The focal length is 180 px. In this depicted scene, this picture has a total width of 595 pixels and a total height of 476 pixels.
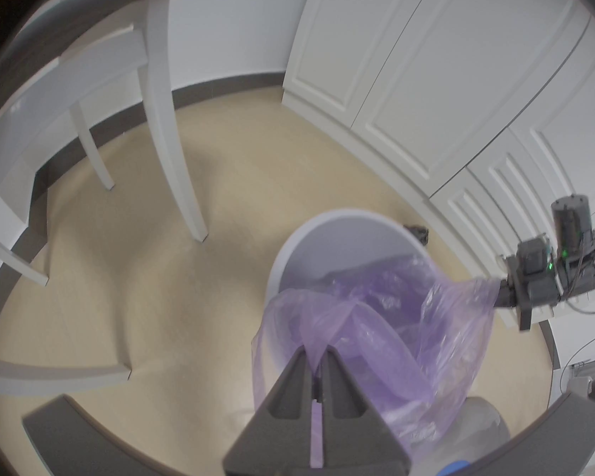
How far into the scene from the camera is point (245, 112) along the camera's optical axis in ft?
2.29

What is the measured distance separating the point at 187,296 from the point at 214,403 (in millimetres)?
216

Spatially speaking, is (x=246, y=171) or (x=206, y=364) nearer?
(x=206, y=364)

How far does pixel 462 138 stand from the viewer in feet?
1.26

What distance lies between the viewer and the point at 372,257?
262mm

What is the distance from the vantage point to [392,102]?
18.86 inches

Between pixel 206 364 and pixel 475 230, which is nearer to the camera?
pixel 206 364

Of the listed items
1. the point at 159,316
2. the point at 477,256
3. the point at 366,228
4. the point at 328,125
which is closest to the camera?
the point at 366,228

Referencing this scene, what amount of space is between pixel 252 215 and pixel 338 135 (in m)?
0.53

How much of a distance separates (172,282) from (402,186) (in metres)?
0.79

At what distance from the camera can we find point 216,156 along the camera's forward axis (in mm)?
535

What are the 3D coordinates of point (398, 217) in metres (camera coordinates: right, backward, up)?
(0.360, -0.600, 0.076)

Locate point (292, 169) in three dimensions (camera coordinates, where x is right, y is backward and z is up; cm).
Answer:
(-1.8, -58.0, 22.2)

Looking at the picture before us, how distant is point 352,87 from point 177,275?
784 millimetres

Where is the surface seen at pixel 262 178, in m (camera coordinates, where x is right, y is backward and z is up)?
(-0.105, -0.531, 0.175)

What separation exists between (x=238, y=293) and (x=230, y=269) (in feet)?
0.18

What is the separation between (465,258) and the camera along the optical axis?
568mm

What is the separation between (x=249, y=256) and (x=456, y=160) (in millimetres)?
669

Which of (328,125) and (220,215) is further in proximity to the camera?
(328,125)

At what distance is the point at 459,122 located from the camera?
36.5 cm

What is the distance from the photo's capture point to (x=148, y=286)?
12.67 inches

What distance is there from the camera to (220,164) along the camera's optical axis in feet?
1.71

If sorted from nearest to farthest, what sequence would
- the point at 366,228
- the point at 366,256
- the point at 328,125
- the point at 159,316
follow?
the point at 366,228, the point at 366,256, the point at 159,316, the point at 328,125
